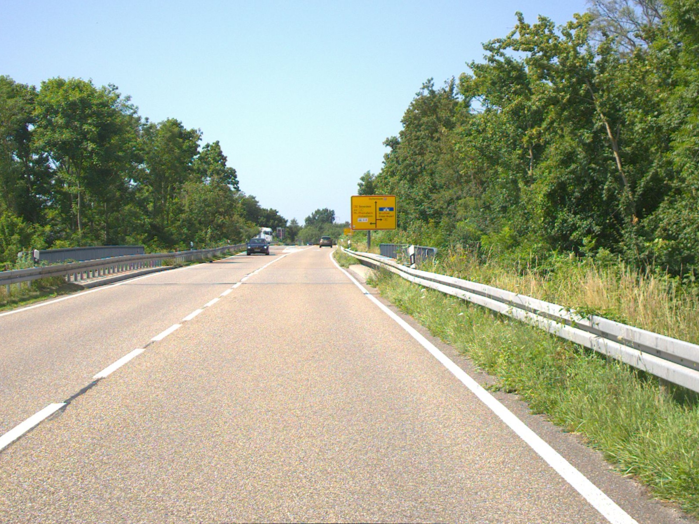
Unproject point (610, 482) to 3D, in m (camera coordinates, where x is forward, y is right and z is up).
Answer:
(9.11, 1.58, -1.33)

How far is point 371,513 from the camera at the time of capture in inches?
319

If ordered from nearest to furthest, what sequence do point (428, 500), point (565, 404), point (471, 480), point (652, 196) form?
point (428, 500) → point (471, 480) → point (565, 404) → point (652, 196)

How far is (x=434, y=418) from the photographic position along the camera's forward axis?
40.2 ft

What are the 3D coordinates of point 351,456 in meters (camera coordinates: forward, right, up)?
(10.22, 0.02, -1.32)

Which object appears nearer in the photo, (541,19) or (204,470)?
(204,470)

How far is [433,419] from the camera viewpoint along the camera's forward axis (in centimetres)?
1217

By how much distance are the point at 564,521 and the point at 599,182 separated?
31.9m

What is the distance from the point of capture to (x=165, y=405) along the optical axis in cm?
1324

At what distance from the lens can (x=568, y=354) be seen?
12.5m

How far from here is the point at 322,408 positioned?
1291cm

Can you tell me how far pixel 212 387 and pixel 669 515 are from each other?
7353mm

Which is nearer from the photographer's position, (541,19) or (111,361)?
(111,361)

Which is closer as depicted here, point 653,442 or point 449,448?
point 653,442

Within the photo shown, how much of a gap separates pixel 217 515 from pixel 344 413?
4.60m

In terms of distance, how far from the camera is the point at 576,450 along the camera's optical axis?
411 inches

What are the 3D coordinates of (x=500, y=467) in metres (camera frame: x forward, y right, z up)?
(9.74, 0.98, -1.33)

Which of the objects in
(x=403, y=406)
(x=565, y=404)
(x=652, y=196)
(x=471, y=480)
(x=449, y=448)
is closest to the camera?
(x=471, y=480)

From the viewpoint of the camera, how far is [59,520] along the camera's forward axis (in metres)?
7.95

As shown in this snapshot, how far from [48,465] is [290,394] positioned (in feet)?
14.9

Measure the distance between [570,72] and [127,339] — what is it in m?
17.7

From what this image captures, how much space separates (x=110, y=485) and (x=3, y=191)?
72776 millimetres

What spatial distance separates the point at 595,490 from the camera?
8847mm
